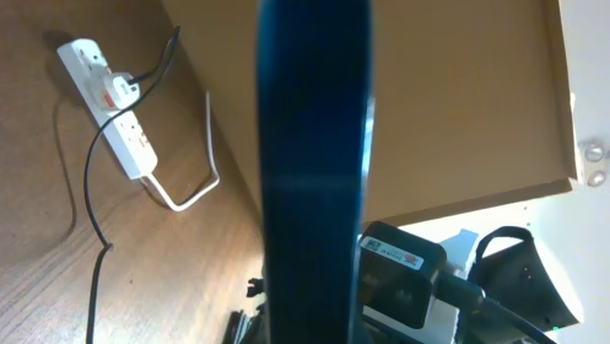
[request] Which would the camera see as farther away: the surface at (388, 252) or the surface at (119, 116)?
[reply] The surface at (119, 116).
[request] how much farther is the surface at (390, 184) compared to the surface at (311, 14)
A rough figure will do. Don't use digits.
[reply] Ninety-three centimetres.
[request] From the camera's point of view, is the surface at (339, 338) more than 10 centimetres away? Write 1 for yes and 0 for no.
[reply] 0
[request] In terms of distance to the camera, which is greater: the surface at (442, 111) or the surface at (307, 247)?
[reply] The surface at (442, 111).
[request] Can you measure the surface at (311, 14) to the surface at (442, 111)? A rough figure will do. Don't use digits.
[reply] Ninety-two centimetres.
